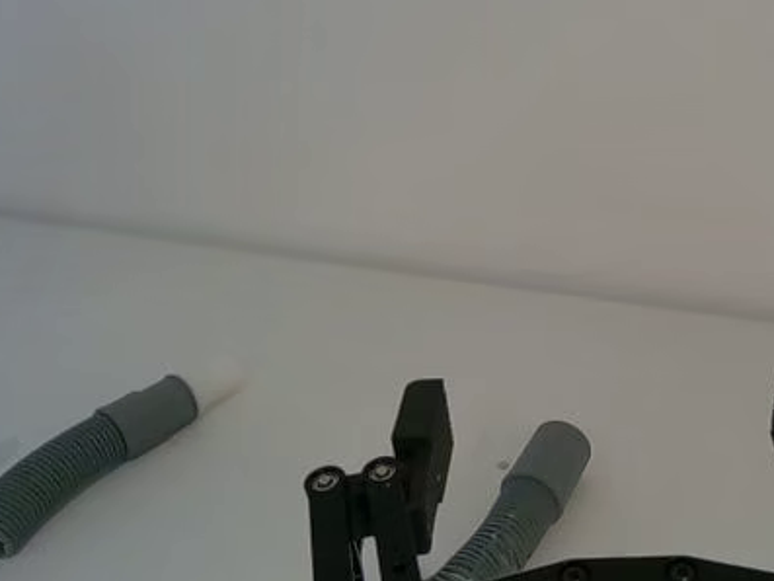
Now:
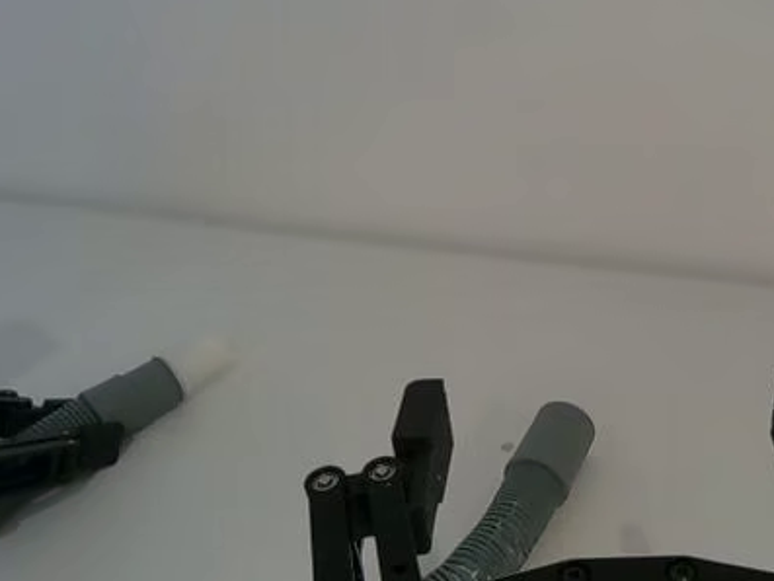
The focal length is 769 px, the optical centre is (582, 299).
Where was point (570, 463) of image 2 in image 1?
[566, 480]
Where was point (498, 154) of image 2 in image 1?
[503, 190]
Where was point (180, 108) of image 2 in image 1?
[202, 143]
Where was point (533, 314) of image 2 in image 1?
[534, 343]
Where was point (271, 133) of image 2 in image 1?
[288, 168]
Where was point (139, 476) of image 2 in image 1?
[150, 489]
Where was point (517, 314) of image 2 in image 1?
[519, 343]
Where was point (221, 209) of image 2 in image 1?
[237, 241]
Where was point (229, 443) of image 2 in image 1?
[237, 460]
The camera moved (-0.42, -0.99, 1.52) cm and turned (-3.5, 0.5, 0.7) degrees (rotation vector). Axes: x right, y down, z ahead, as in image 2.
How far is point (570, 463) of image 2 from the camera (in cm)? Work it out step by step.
Same point in image 1: (566, 480)
Lens distortion: small
Without the rotation = (566, 480) rotated by (3.5, -0.5, -0.7) degrees = (561, 431)
Disparity in y = 431 - 463 = -32 px
Pixels from centre = 431 - 299 = 132 px
Depth = (focal length * move down - pixels from centre * move ahead) / disparity = (769 * (-0.99) - 132 * 1.52) / (-32) = (-761.31 - 200.64) / (-32) = -961.95 / (-32) = 30.1 cm
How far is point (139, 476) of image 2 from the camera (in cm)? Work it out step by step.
Same point in image 1: (150, 489)
Lens distortion: small
Without the rotation = (150, 489) rotated by (3.5, -0.5, -0.7) degrees = (149, 446)
Disparity in y = 446 - 476 = -30 px
Pixels from centre = 446 - 299 = 147 px
Depth = (focal length * move down - pixels from centre * move ahead) / disparity = (769 * (-0.99) - 147 * 1.52) / (-30) = (-761.31 - 223.44) / (-30) = -984.75 / (-30) = 32.8 cm
